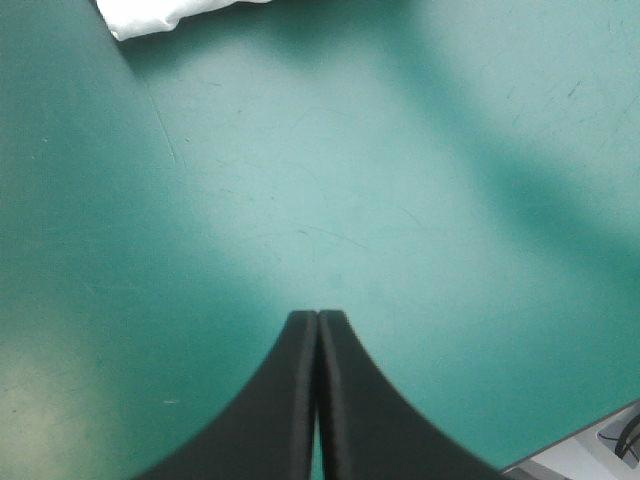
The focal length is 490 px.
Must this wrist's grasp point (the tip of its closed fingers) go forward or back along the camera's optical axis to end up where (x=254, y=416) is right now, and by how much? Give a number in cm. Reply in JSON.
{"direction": "back", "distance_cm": 4.7}

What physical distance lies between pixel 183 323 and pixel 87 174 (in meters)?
0.12

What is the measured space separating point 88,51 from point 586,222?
14.38 inches

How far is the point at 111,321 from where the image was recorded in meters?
0.31

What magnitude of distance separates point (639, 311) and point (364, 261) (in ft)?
0.64

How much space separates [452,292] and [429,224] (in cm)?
4.9

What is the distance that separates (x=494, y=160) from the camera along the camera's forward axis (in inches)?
14.00

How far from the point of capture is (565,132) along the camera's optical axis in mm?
364

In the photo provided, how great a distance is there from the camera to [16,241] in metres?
0.32

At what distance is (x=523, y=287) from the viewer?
344mm

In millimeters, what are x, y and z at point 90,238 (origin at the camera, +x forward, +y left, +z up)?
(320, 145, -15)

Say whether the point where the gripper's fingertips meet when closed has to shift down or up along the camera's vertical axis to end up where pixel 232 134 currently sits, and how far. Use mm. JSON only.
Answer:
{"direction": "up", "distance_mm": 87}

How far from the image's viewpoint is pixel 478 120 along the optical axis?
0.36m

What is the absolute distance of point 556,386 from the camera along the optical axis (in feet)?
1.09

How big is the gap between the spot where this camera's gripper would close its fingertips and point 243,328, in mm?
211

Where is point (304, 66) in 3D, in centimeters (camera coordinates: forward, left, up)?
(35.1, 0.8, 10.6)

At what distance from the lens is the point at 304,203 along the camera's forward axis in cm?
33.7

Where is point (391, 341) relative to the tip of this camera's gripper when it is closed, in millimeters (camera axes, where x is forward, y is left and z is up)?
(209, -48, -52)

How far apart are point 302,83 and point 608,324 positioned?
270 mm

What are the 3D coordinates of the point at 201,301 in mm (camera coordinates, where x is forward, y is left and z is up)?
(321, 74, -56)

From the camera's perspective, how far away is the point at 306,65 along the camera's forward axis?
13.84 inches

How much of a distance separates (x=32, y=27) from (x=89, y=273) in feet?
0.56
